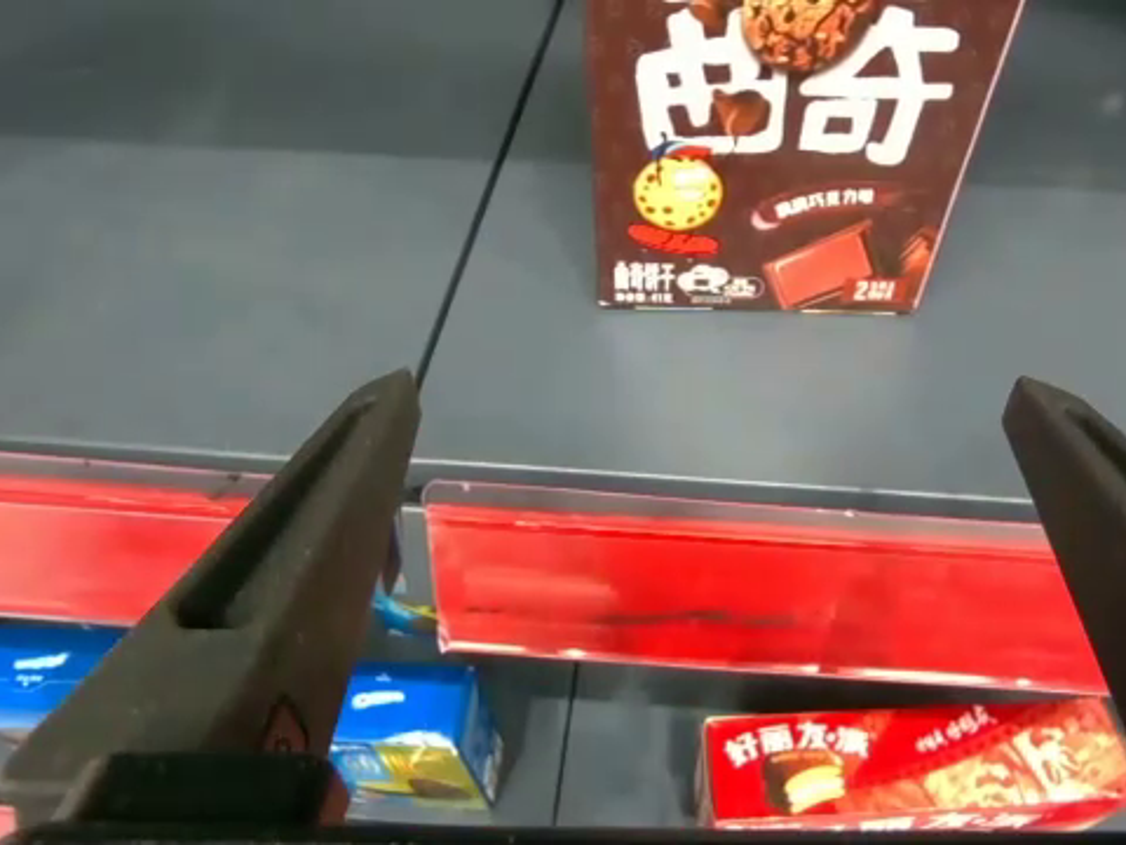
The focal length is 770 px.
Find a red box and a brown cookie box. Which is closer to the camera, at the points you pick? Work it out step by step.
Red box: pixel (925, 764), depth ≈ 45.6 cm
Brown cookie box: pixel (775, 153), depth ≈ 18.6 cm
Compare the depths: 18.6 < 45.6
Closer: brown cookie box
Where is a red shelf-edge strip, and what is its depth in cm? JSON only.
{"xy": [737, 597], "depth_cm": 19.1}
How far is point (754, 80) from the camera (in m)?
0.173
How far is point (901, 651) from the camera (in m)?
0.199
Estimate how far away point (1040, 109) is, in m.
0.292
